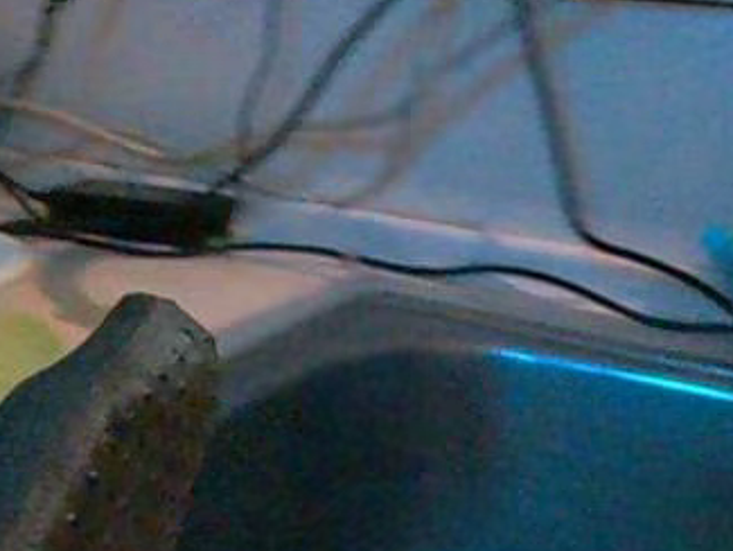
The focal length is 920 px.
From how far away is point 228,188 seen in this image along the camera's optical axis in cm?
69.1

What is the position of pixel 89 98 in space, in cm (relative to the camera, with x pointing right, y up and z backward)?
(-22.1, 14.2, -74.5)

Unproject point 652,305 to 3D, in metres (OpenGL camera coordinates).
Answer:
(0.180, -0.019, -0.557)

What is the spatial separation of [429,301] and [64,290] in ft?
0.741

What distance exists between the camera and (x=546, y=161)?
57.5cm

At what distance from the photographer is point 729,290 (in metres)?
0.521

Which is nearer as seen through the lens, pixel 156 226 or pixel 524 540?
pixel 524 540

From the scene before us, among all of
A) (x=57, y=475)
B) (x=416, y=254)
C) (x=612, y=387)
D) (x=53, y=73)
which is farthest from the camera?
(x=53, y=73)

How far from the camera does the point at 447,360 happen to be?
52.7 cm

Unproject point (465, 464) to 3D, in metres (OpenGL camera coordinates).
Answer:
(0.059, -0.112, -0.536)

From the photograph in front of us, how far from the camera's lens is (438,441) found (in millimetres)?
533

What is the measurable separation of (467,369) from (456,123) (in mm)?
170

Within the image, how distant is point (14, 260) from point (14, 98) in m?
0.464

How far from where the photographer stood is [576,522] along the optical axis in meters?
0.525

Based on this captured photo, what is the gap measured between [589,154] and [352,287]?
176 millimetres

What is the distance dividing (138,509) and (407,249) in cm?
56.2

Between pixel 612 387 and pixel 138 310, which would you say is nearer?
pixel 138 310

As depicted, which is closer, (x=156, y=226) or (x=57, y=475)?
(x=57, y=475)

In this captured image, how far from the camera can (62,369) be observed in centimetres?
8.1

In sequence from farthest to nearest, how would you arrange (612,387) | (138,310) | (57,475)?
(612,387)
(138,310)
(57,475)

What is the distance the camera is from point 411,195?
633 mm

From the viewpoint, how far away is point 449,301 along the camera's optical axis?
1.925ft

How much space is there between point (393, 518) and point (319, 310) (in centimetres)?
13.2
